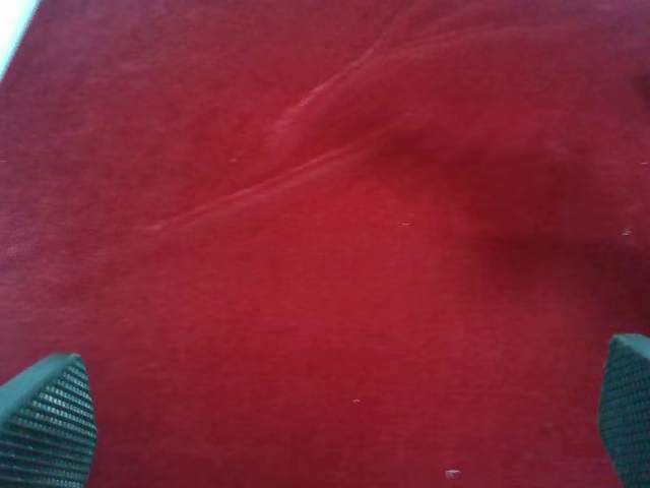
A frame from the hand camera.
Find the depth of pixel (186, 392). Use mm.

360 millimetres.

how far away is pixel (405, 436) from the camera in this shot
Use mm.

354 millimetres.

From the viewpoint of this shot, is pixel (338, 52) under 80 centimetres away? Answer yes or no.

Yes.

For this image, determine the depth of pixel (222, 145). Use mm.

466 millimetres.

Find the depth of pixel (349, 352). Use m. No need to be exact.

0.38 metres.

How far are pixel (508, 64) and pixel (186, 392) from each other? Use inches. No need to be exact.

15 inches.

